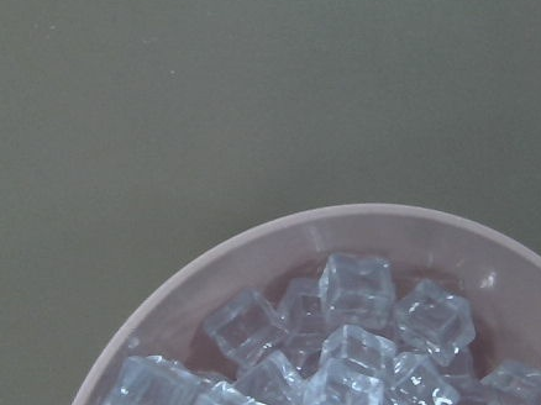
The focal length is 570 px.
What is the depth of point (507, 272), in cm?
20.2
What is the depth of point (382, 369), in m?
0.216
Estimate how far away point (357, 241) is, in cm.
20.8
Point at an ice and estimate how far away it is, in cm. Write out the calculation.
Location: (356, 285)
Edges: (320, 290), (394, 292)
Span in the image = √((394 - 320)² + (292 - 290)²) = 74 px
True span ≈ 2.9 cm
Depth = focal length · true span / span in the image = 570 · 2.9 / 74 = 22.3 cm
